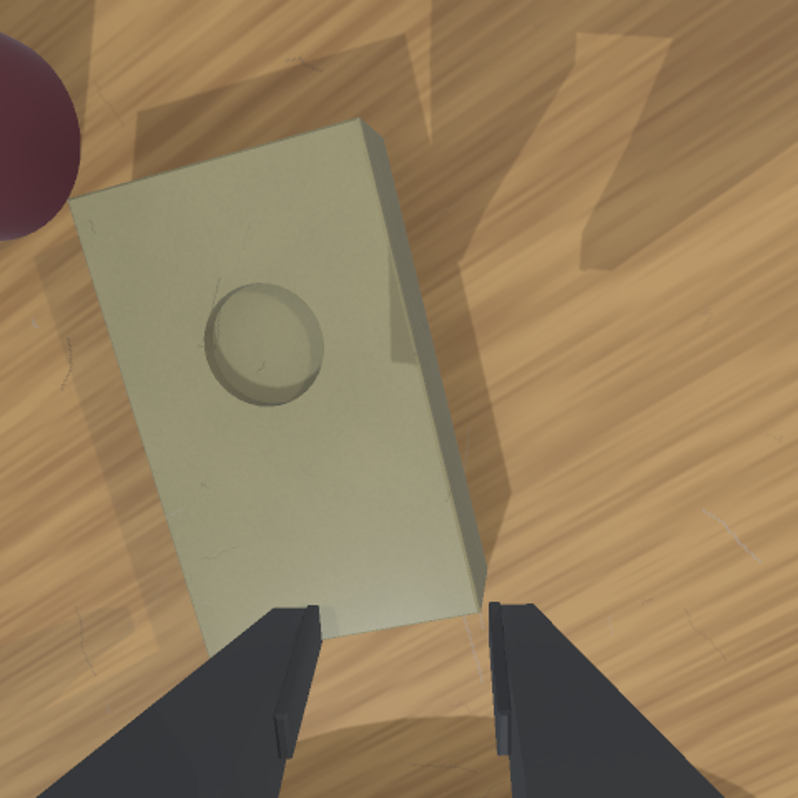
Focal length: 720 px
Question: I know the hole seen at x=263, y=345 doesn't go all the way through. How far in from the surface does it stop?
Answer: approximately 3 mm

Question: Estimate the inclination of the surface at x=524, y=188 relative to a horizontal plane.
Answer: approximately 0°

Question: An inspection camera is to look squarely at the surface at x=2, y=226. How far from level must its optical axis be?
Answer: approximately 3°

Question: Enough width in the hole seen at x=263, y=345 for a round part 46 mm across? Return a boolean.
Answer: false

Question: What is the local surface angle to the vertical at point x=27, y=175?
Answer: approximately 2°

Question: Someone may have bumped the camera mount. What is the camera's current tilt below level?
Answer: approximately 75°

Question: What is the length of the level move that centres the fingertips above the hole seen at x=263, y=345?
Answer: approximately 44 mm

